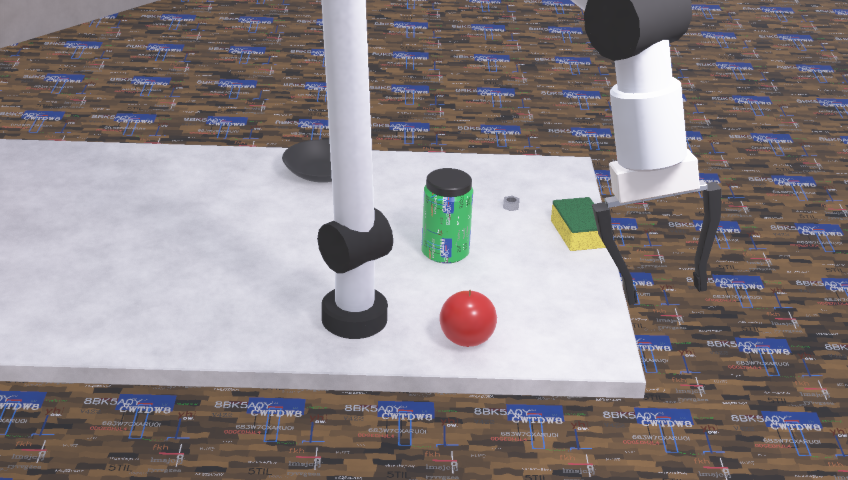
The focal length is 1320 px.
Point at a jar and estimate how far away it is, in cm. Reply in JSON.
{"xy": [447, 215], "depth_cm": 196.5}
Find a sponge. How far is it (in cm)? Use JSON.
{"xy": [576, 223], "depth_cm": 205.6}
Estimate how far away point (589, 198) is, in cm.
212.8
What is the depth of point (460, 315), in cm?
178.7
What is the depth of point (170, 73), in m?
4.539
